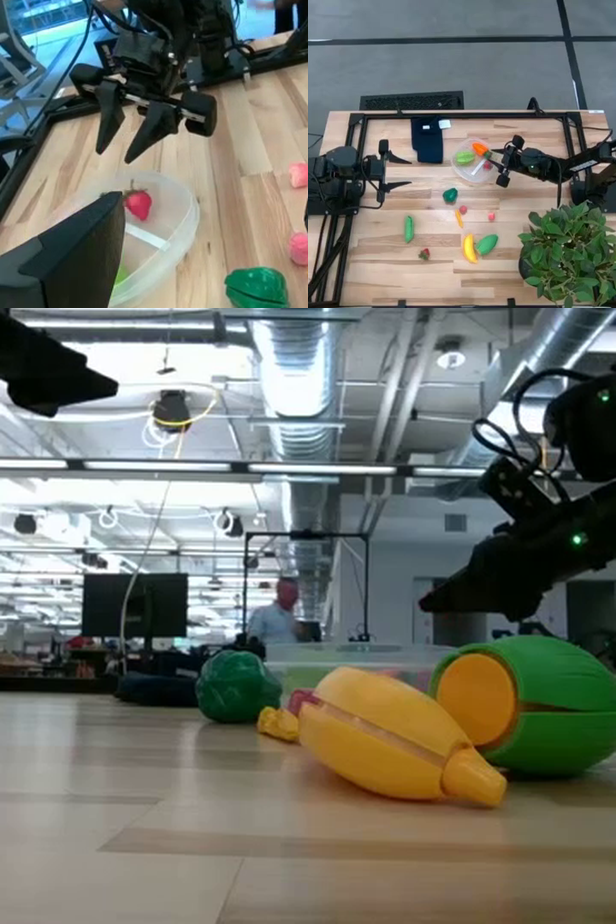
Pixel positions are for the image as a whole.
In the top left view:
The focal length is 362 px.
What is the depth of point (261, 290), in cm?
29.6
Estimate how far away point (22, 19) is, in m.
4.280
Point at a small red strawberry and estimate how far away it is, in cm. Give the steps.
Position in the image: (139, 204)
Opposite edges: (128, 191), (149, 211)
Apparent size = sqrt((149 - 128)**2 + (211 - 191)**2) = 29 px
Real size ~ 3.7 cm
Distance = focal length * real size / apparent size = 362 * 3.7 / 29 = 46.2 cm
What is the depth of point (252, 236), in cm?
39.4
